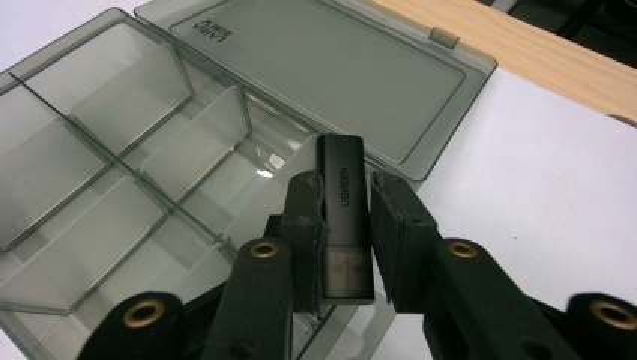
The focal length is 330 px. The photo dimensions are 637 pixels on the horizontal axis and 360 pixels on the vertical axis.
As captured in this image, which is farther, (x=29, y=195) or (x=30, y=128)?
(x=30, y=128)

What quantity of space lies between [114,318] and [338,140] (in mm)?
74

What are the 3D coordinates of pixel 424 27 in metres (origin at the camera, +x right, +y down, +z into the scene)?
(0.078, -0.112, 0.240)

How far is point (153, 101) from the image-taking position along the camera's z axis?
183 millimetres

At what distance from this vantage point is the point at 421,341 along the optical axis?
14.8 cm

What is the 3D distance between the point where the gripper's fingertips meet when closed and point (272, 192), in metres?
0.04

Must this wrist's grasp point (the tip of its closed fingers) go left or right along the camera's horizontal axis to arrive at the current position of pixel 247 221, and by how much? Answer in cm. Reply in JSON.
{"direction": "left", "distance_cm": 3.7}

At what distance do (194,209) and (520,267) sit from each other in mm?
171

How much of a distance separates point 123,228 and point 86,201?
0.05m

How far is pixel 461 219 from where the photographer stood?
0.576 feet

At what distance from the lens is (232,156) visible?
0.19 m

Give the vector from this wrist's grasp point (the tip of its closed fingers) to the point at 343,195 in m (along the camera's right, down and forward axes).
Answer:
(-0.002, -0.002, -0.019)

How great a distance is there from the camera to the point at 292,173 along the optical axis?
0.14m

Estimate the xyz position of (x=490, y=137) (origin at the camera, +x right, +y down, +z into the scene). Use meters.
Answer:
(0.107, -0.026, 0.201)

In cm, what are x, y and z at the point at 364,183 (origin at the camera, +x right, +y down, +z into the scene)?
(1.4, 0.1, 9.7)

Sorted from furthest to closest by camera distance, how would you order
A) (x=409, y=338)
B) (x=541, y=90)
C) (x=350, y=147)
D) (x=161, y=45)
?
(x=541, y=90)
(x=161, y=45)
(x=409, y=338)
(x=350, y=147)

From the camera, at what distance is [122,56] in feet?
0.63

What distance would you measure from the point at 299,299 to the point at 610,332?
0.06 m

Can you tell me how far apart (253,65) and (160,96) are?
60 millimetres

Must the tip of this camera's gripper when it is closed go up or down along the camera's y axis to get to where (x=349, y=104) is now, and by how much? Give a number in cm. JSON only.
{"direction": "up", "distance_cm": 5.3}

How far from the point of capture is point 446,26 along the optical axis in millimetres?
281

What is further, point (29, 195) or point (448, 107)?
point (448, 107)

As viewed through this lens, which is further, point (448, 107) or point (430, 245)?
point (448, 107)

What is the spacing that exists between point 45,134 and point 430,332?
0.567 feet

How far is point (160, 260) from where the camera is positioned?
16.0 cm

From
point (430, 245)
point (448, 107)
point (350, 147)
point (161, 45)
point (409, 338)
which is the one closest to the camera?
point (430, 245)

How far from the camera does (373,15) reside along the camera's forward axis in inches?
9.68
